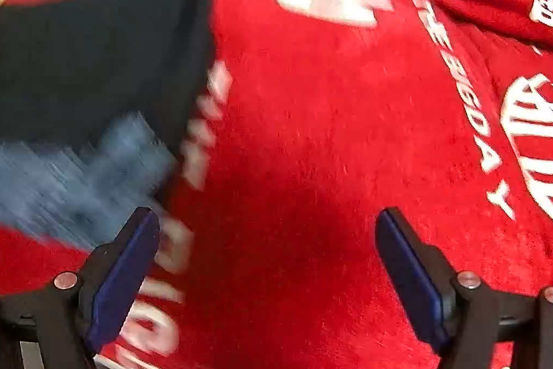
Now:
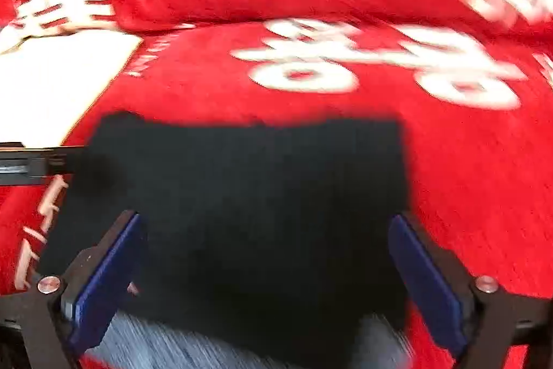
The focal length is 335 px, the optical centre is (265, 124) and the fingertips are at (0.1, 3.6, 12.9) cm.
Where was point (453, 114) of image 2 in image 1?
[297, 19]
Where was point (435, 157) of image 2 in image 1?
[268, 51]
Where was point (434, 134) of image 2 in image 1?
[270, 31]
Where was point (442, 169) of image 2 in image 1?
[274, 57]
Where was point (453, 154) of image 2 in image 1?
[289, 47]
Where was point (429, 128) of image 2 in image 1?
[265, 24]
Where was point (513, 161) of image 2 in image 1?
[360, 68]
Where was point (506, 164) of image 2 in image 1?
[350, 70]
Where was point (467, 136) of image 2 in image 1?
[309, 40]
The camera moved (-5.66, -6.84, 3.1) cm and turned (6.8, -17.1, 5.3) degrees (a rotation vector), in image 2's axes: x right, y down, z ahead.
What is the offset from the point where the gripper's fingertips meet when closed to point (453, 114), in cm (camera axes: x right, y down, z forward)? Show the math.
In image 1: (297, 19)
Lens distortion: significant, but it mostly cancels in the depth
With the camera's turn undone = (297, 19) rotated by (-6.8, 17.1, -5.3) degrees = (393, 48)
Shift in y = 48 − 114 = -66 px
Pixels from centre = 48 − 124 = -76 px
Depth = (focal length × move down − pixels from centre × move ahead) / shift = (335 × (-6.84) − (-76) × 3.1) / (-66) = (-2291.4 − (-235.6)) / (-66) = -2055.8 / (-66) = 31.1 cm
Right of the camera ≈ 19.6 cm
Down from the camera ≈ -1.1 cm
From the fingertips = (right, down, depth) − fingertips = (19.6, -1.1, 31.1) − (0.1, 3.6, 12.9) = (19.5, -4.7, 18.2) cm
Between the fingers? no
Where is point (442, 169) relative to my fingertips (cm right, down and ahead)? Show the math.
In image 1: (274, 57)
Lens distortion: too large to triangulate
Estimated depth ≈ 25.9 cm
Right of the camera ≈ 15.3 cm
Down from the camera ≈ 3.8 cm
From the fingertips = (right, down, depth) − fingertips = (15.3, 3.8, 25.9) − (0.1, 3.6, 12.9) = (15.2, 0.2, 13.0) cm
Between the fingers? no
